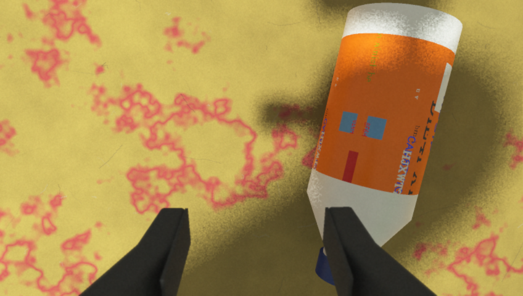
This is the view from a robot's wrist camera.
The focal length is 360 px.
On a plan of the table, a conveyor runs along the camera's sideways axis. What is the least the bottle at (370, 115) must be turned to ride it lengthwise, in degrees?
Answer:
78
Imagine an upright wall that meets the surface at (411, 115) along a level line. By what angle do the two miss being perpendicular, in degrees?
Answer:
5
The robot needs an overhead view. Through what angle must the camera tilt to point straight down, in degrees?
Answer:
8
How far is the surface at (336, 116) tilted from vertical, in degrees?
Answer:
23
